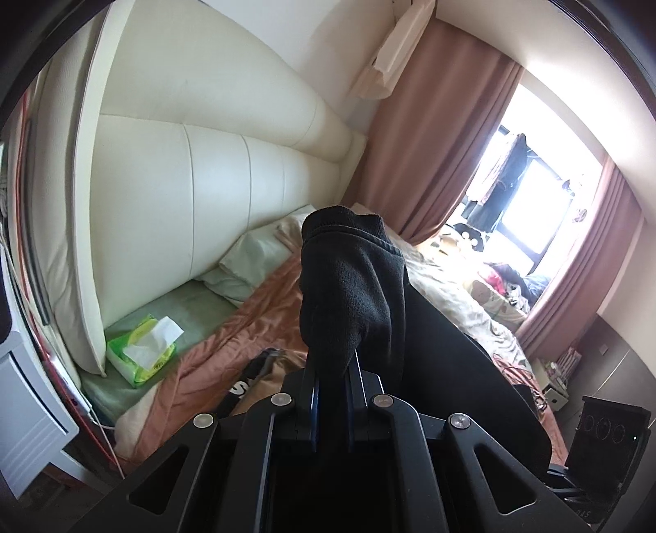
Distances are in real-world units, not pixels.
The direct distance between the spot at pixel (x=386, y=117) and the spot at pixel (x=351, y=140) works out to 30.9 cm.
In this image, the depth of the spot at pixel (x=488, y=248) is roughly 226.5 cm.
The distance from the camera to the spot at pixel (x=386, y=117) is 138.9 cm.
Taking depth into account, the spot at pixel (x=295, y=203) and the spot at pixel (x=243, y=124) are 48.7 cm apart.
